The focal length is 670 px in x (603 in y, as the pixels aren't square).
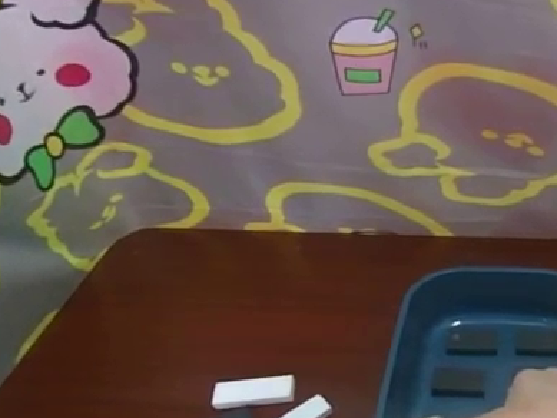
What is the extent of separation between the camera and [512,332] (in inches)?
22.30

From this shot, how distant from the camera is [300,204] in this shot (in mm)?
740

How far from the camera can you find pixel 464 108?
57.8 cm

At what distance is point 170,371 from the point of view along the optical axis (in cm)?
66.3

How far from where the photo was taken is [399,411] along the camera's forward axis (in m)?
0.53

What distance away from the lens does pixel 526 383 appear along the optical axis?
405mm

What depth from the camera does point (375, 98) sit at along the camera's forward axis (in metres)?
0.59

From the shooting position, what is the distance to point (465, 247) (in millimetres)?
718
